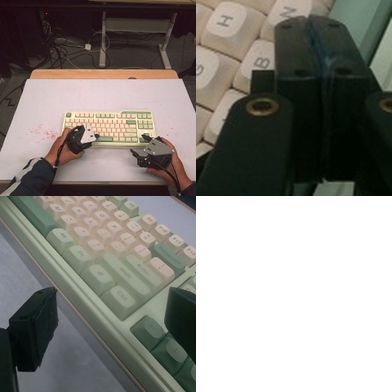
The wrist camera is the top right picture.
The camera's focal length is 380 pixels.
Operator: Camera-wise, the surface at (236, 191) or the surface at (258, 30), which is closer?
Robot: the surface at (236, 191)
Operator: Compared with the surface at (224, 107), is the surface at (293, 60) closer to the camera?
Robot: yes
Operator: How far is the surface at (364, 114) from me, looking through this camera, in m? Roughly is fine.
Robot: 0.08 m
Operator: Has the surface at (307, 51) got more than 0.19 m of space between it and the camera?
Robot: no
Operator: Any idea how far the surface at (364, 114) is from the surface at (258, 30), in m? Roughly is fine.
Robot: 0.06 m
